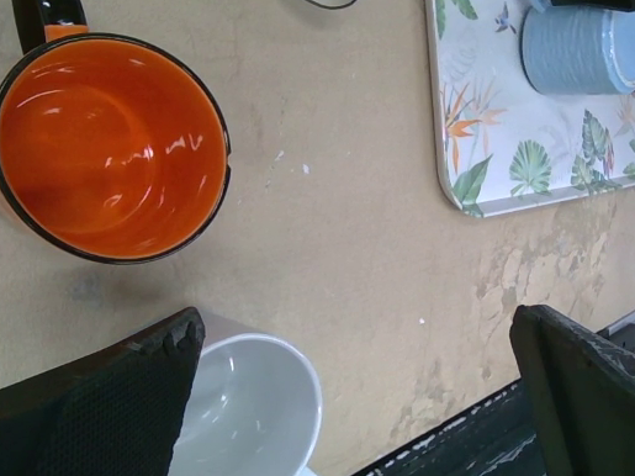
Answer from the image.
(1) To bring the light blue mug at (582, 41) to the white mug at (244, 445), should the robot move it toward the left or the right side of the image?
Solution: left
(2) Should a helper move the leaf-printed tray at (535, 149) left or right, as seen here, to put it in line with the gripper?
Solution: left
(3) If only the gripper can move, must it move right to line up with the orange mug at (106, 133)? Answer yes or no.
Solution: no
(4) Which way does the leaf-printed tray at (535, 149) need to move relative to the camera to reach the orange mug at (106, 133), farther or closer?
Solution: closer
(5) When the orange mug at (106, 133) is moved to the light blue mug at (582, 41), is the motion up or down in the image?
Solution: up
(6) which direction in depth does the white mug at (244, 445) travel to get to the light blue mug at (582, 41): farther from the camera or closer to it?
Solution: farther
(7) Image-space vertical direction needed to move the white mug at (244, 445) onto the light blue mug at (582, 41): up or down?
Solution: up
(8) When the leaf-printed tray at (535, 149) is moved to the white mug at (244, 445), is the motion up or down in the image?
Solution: down
